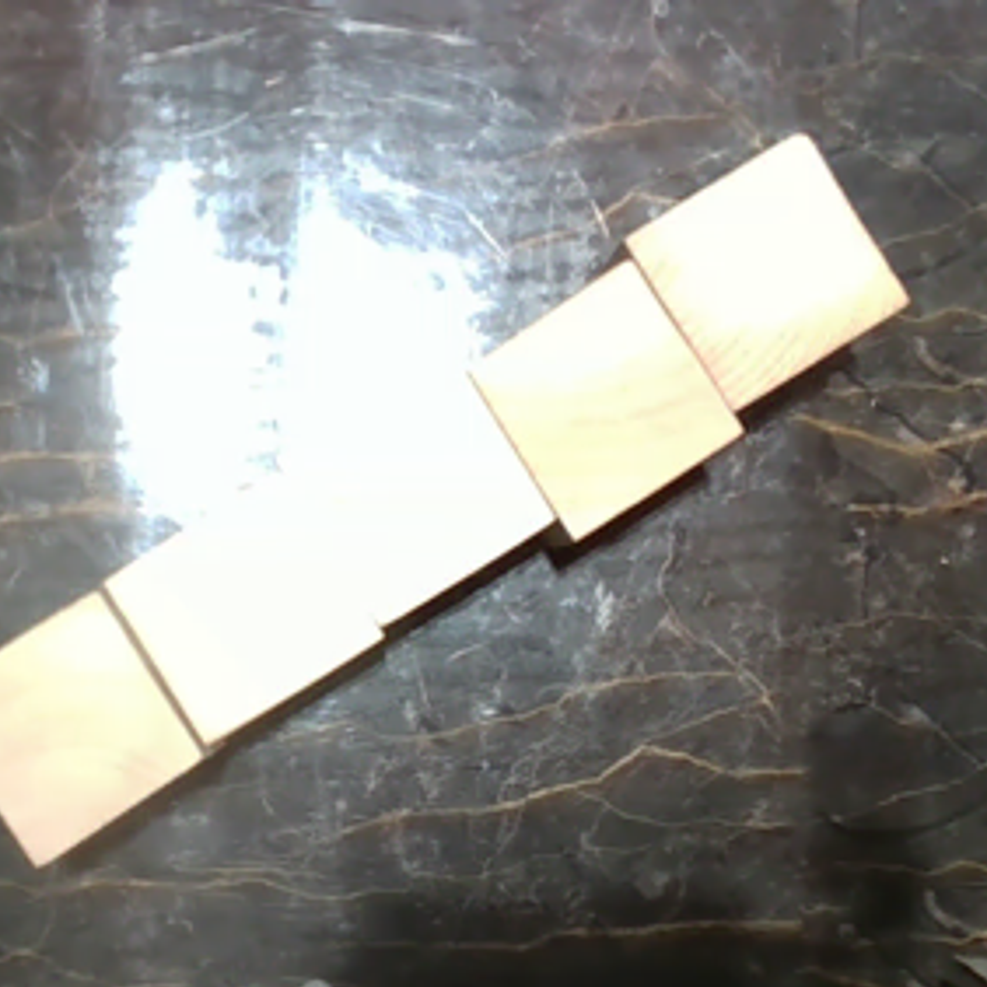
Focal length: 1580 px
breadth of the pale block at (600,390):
5 cm
